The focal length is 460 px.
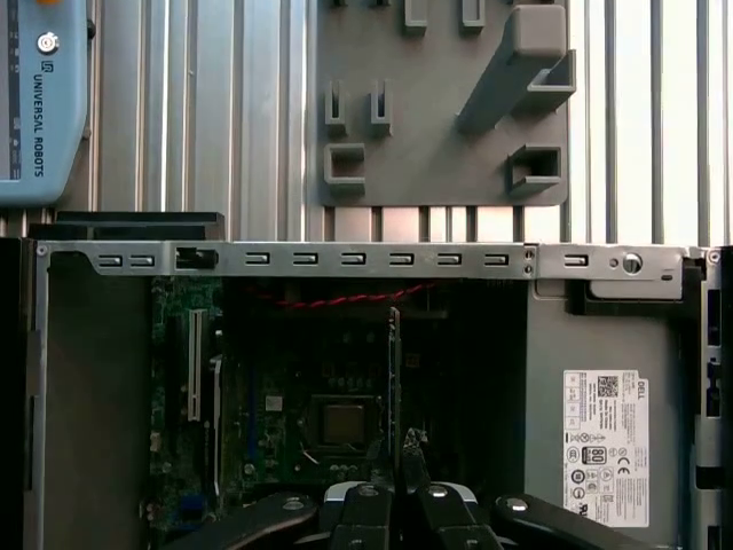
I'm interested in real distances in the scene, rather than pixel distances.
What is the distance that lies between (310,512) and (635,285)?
182 millimetres

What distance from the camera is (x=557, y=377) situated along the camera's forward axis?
0.730 feet

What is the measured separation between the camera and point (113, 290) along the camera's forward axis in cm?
31.8

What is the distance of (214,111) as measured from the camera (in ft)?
1.247

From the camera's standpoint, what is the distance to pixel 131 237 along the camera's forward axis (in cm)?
22.7

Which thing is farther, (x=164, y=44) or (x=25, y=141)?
(x=164, y=44)

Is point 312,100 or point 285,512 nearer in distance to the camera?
point 285,512

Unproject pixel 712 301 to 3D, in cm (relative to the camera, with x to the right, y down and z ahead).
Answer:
(16.6, 1.0, 21.4)

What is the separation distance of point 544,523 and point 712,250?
0.184 metres

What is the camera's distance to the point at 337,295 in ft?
0.722

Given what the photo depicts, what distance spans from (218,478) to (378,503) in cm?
22.0

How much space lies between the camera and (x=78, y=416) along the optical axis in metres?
0.277

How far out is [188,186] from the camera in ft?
1.243

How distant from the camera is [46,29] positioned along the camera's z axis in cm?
34.6

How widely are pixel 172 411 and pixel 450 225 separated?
27.1 centimetres

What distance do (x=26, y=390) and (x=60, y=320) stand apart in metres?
0.057

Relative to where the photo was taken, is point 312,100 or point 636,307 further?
point 312,100

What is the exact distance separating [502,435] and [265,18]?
0.372m

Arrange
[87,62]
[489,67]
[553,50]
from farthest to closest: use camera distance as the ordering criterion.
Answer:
[87,62] > [489,67] > [553,50]

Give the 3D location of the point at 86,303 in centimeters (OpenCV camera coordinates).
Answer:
(-17.6, 1.4, 28.5)

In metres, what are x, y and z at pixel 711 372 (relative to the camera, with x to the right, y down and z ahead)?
(0.164, 0.043, 0.212)

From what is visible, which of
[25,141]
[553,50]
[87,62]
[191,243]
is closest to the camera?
[191,243]

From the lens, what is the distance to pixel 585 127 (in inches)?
14.93
